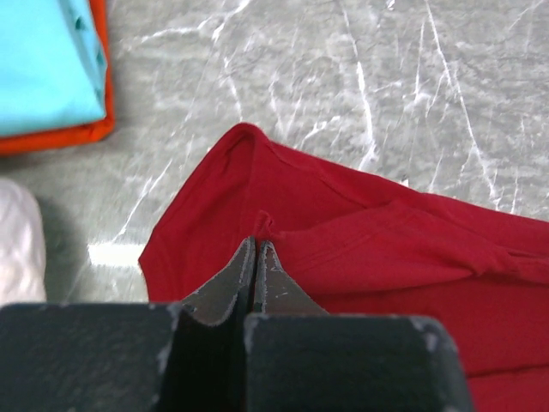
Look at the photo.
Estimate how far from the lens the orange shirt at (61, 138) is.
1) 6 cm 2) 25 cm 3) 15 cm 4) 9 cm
2
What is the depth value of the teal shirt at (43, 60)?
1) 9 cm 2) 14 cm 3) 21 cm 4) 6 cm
3
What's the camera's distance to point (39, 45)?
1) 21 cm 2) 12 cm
1
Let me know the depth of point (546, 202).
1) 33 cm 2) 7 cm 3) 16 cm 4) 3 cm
1
